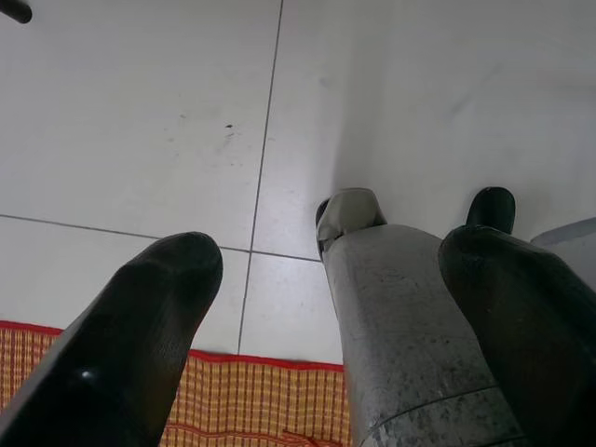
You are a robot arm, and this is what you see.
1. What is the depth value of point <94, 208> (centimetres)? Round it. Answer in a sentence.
The depth of point <94, 208> is 65 cm.
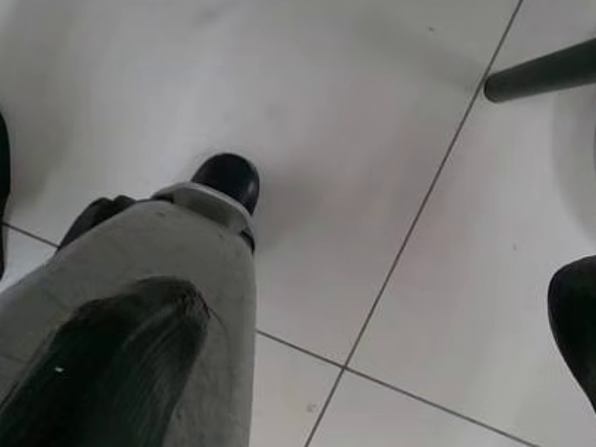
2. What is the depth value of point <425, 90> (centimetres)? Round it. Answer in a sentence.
The depth of point <425, 90> is 60 cm.
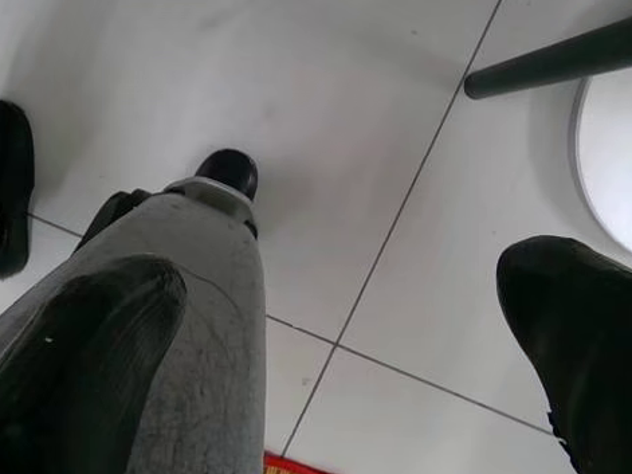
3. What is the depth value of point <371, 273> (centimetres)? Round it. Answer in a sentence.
The depth of point <371, 273> is 63 cm.
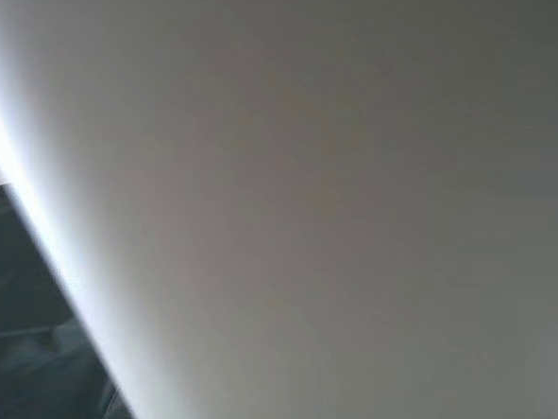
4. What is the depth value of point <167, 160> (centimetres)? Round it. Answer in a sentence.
The depth of point <167, 160> is 4 cm.
